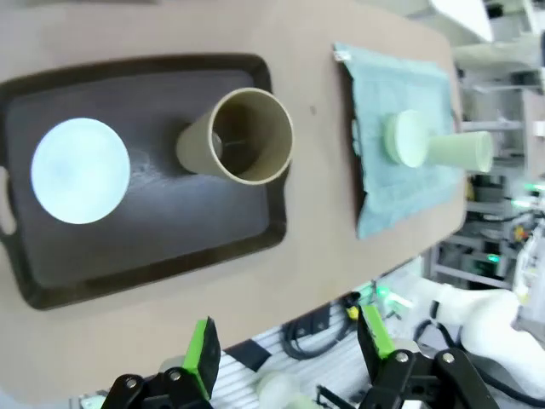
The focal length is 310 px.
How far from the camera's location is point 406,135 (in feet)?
1.826

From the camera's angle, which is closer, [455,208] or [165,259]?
[165,259]

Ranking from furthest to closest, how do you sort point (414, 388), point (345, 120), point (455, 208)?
point (455, 208)
point (345, 120)
point (414, 388)

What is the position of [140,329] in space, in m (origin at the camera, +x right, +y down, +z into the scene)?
(-0.187, 0.174, 0.405)

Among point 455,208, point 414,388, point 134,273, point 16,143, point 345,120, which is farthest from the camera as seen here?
point 455,208

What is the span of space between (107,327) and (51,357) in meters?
0.101

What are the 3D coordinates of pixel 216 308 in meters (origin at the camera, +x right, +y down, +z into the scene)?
(-0.084, 0.159, 0.484)

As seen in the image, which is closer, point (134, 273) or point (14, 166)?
point (14, 166)

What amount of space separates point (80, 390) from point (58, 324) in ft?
0.391

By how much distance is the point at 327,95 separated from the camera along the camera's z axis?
0.557 m

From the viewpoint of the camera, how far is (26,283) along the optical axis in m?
0.296

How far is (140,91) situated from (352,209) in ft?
1.516

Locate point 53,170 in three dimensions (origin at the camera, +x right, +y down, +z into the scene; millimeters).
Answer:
(-228, -42, 271)

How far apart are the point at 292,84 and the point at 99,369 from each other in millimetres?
559

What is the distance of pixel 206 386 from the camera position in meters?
0.105

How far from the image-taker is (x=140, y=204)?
384mm

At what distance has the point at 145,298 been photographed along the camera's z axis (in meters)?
0.406

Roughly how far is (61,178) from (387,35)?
28.36 inches

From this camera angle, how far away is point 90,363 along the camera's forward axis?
35.9 centimetres

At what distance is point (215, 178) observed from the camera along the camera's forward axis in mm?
448

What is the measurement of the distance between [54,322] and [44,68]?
0.325 metres

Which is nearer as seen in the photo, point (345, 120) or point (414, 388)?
point (414, 388)

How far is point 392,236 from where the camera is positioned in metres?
0.696
